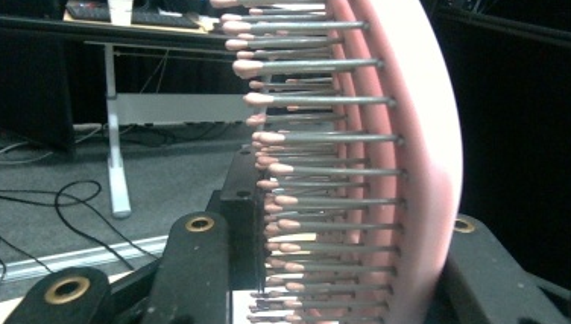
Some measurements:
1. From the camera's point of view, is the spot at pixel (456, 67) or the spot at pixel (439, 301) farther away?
the spot at pixel (456, 67)
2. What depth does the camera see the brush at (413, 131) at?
2.3 inches
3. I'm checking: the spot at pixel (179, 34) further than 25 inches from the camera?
yes
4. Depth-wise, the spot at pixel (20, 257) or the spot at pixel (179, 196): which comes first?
the spot at pixel (20, 257)
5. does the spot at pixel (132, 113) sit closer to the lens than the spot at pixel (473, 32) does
no
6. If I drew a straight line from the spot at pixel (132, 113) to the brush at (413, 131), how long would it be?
64.7 inches
